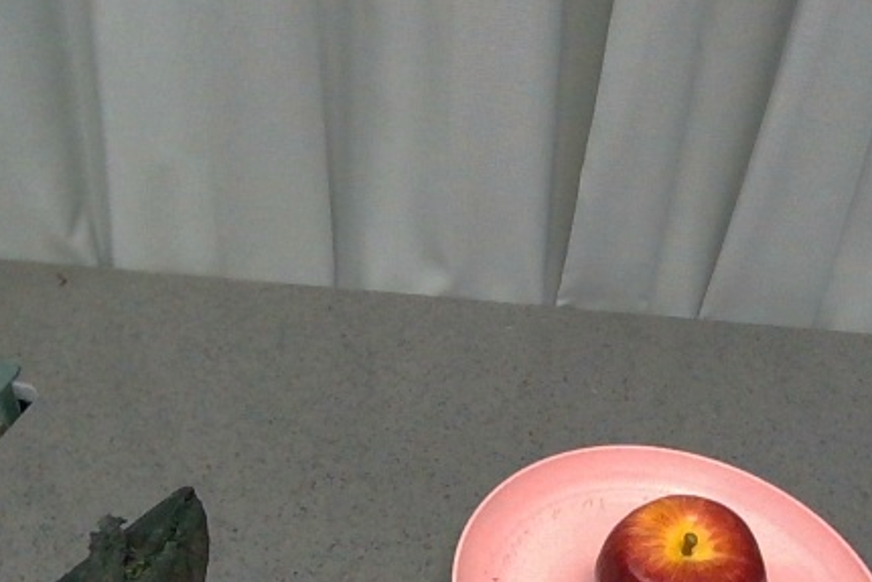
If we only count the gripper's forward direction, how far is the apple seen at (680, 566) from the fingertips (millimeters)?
200 millimeters
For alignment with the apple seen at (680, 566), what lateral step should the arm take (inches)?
Right by 3.6 inches
